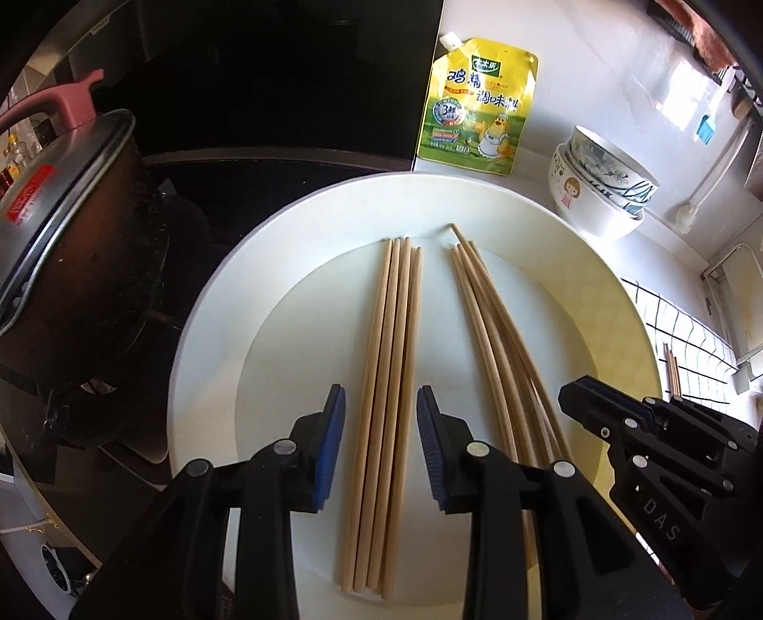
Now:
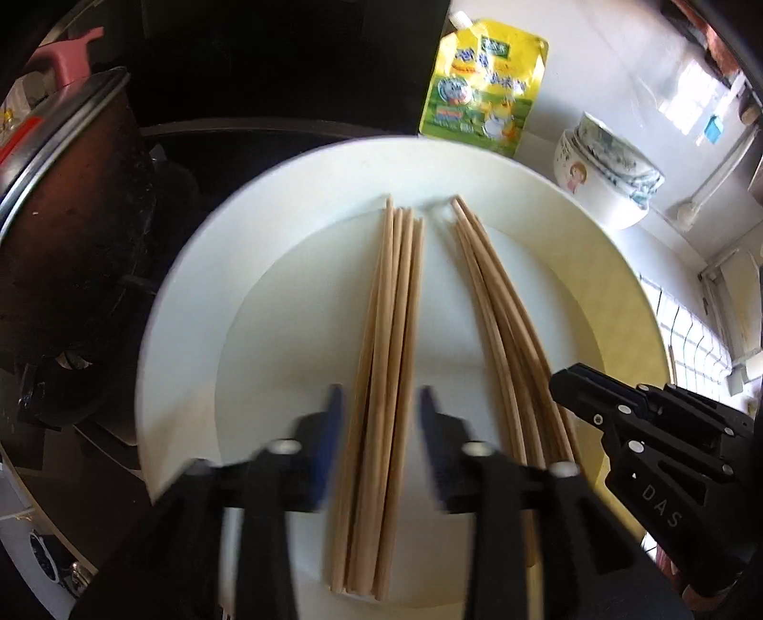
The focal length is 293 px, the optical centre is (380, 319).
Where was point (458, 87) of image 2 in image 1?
[452, 109]
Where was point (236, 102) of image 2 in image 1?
[240, 131]
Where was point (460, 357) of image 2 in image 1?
[457, 376]
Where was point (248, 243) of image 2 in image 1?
[260, 278]
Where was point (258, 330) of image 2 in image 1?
[272, 356]
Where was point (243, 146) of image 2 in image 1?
[250, 175]
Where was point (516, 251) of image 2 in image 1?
[510, 272]
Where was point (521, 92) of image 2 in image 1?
[514, 109]
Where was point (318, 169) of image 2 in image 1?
[321, 207]
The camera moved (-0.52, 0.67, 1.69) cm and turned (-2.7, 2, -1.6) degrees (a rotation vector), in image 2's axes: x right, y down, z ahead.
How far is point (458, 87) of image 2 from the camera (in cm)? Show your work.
Match in image 1: (452, 109)
Lens distortion: too large to triangulate
Estimated depth ~ 24.2 cm
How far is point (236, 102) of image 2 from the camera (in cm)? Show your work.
Match in image 1: (240, 131)
Lens distortion: too large to triangulate
Estimated depth ~ 24.5 cm
